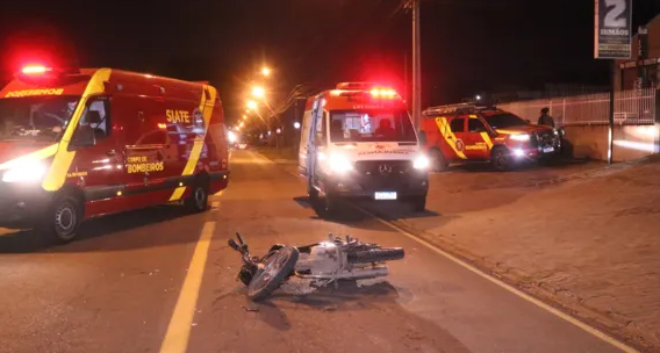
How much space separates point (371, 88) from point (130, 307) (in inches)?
394

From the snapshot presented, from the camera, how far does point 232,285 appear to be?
837 centimetres

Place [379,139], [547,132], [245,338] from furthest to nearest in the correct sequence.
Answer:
[547,132] → [379,139] → [245,338]

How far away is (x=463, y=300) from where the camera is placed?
7.84 m

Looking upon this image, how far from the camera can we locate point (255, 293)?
24.9 feet

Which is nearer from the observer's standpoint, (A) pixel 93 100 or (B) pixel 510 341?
(B) pixel 510 341

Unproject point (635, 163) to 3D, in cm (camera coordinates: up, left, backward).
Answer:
(36, -813, -1948)

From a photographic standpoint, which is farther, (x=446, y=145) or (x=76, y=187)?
(x=446, y=145)

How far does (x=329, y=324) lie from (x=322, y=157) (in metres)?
9.06

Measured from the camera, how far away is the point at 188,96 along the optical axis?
15661mm

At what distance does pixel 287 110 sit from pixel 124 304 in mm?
70019

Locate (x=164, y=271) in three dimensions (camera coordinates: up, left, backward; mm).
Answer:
(-1248, 2182, -9255)

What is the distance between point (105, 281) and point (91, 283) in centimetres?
19

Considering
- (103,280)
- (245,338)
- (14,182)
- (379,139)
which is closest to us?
(245,338)

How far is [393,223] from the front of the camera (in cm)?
1444

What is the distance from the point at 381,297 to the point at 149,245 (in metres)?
4.96

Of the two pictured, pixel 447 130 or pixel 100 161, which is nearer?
pixel 100 161

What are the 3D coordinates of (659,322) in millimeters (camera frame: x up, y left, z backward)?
(-1375, -3099, -6886)

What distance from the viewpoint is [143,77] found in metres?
13.7

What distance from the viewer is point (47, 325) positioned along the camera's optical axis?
21.6 ft

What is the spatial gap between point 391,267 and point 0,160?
5.98 meters

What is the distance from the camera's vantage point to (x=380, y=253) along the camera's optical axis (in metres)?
8.30

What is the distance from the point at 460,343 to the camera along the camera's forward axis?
6.20m
